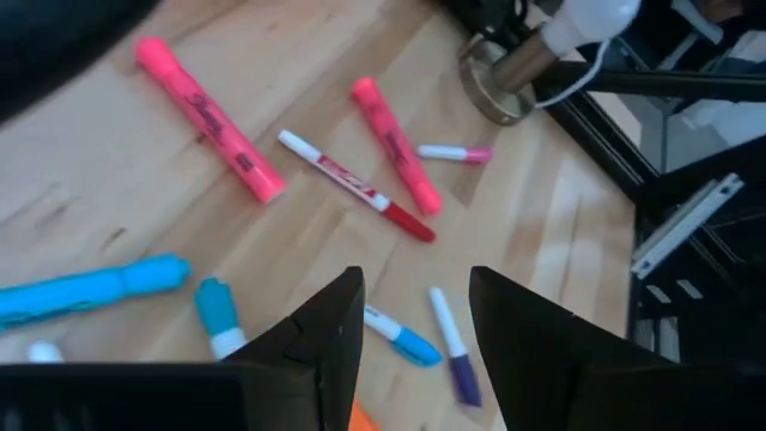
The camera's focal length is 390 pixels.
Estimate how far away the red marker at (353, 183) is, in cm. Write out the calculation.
Real span ≈ 13.5 cm
Edges: (282, 133), (432, 239)
Span in pixels = √((432 − 282)² + (239 − 133)²) = 184 px
Depth = focal length × real span / span in pixels = 390 × 13.5 / 184 = 28.6 cm
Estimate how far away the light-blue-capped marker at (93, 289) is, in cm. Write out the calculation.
Real span ≈ 1.6 cm
Edges: (89, 272), (97, 306)
Span in pixels = √((97 − 89)² + (306 − 272)²) = 35 px
Depth = focal length × real span / span in pixels = 390 × 1.6 / 35 = 17.8 cm
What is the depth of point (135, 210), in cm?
20.7
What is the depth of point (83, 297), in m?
0.172
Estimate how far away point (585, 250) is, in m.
0.418
